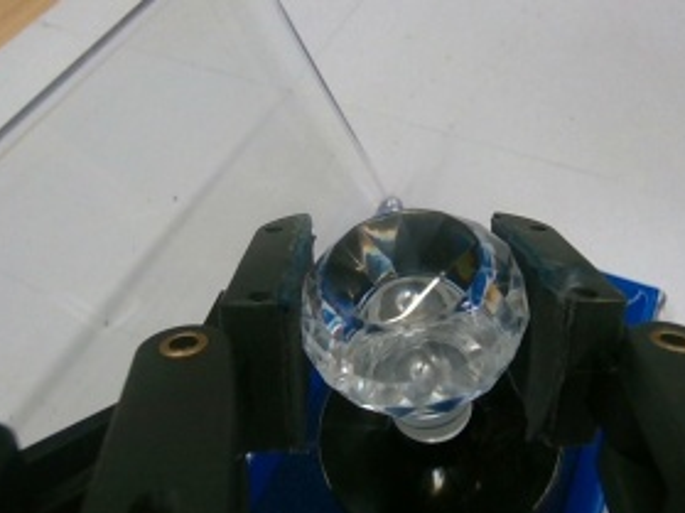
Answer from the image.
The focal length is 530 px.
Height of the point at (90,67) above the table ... 0.0 cm.
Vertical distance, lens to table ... 14.7 cm.
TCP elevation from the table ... 5.6 cm.
